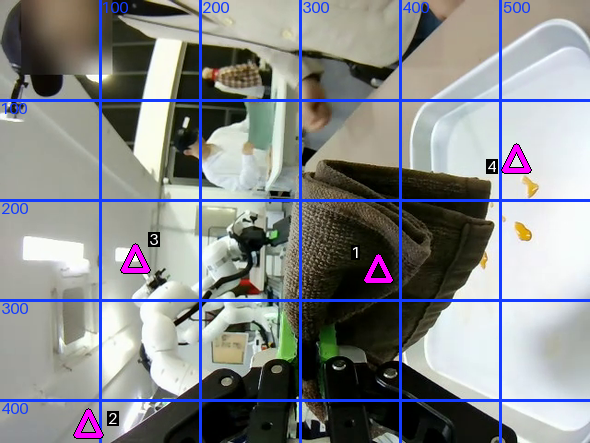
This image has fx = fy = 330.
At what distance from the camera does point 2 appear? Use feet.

8.2 ft.

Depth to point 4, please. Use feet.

0.9 ft.

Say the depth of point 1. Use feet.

0.4 ft.

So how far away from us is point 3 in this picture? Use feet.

15.1 ft.

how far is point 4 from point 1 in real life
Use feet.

0.8 ft.

